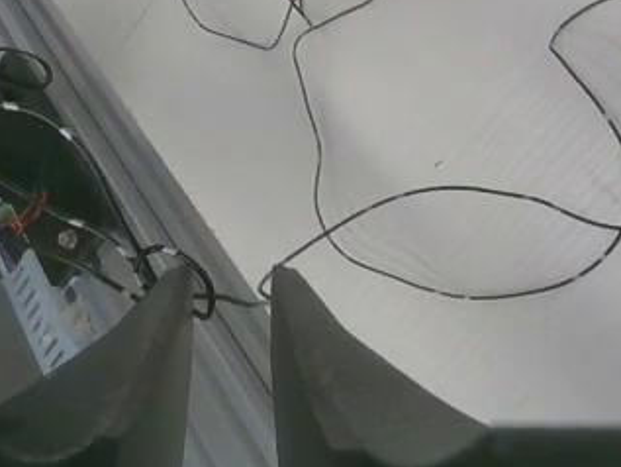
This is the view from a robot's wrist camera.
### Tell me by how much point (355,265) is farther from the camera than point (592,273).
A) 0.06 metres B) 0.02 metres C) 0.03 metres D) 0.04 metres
A)

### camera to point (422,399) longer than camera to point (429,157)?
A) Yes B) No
B)

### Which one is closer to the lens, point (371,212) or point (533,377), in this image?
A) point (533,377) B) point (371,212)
A)

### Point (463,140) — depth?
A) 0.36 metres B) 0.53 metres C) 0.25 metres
A)

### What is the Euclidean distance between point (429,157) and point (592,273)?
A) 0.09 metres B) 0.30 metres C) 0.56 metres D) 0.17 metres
A)

